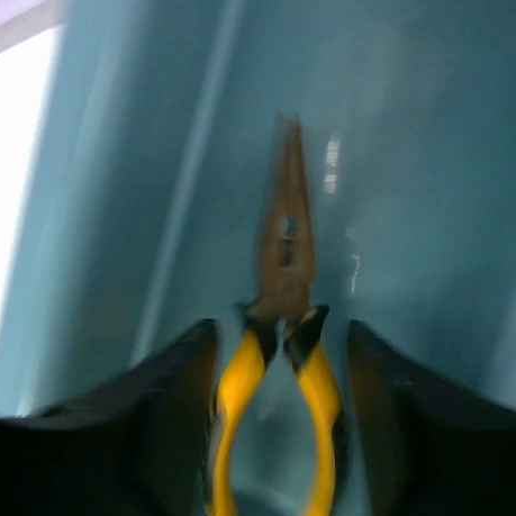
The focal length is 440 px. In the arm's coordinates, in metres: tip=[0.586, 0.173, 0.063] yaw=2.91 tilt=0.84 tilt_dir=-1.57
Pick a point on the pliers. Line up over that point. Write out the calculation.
Pliers: at (287, 261)
Where the gripper would land: (279, 329)
Error right in the image: about 0.006 m
Error up in the image: about 0.024 m
Image right, in the arm's axes = (cos(yaw), sin(yaw)) = (cos(2.91), sin(2.91)) = (-0.973, 0.230)
Image up, in the arm's axes = (-sin(yaw), cos(yaw)) = (-0.230, -0.973)
Move = error right * image right + error up * image up = 0.006 * (-0.973, 0.230) + 0.024 * (-0.230, -0.973) = (-0.011, -0.022) m
Goal = tip + move = (0.586, 0.173) + (-0.011, -0.022) = (0.575, 0.151) m
Distance to move = sqrt((-0.011)^2 + (-0.022)^2) = 0.025 m
Lined up to begin with (within 0.02 m)? 0.025 >= 0.02, so no
